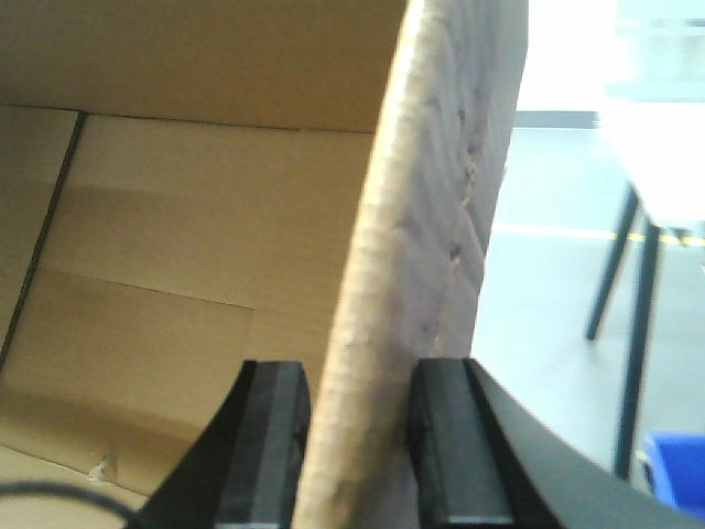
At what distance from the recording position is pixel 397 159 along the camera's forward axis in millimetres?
95

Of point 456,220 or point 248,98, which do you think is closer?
point 456,220

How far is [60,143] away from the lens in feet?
1.397

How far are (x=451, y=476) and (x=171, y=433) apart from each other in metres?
0.308

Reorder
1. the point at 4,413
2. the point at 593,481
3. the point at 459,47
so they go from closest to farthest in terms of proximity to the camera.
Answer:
the point at 593,481 → the point at 459,47 → the point at 4,413

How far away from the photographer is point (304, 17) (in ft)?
0.817

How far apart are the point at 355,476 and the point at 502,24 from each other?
13.9 centimetres

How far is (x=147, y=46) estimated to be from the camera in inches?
12.20

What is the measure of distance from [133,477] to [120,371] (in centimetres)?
7.1

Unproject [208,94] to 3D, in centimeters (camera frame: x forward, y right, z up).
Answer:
(34.8, -9.1, 9.7)

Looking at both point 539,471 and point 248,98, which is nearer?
point 539,471

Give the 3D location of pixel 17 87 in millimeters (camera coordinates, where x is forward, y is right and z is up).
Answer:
(397, -243, 116)

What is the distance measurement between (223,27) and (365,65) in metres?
0.074

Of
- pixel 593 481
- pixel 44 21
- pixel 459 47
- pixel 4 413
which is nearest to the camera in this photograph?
pixel 593 481

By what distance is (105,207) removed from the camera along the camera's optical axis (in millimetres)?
408

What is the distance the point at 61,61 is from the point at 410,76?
0.326 metres

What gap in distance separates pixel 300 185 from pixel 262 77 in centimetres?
7.6

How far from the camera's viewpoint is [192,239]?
1.242 feet

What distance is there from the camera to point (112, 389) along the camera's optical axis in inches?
14.57

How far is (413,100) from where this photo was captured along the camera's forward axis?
0.320 ft

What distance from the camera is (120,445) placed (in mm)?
351

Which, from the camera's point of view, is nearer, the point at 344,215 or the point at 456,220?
the point at 456,220

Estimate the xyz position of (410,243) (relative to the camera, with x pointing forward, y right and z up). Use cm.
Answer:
(10.0, 1.1, 0.1)
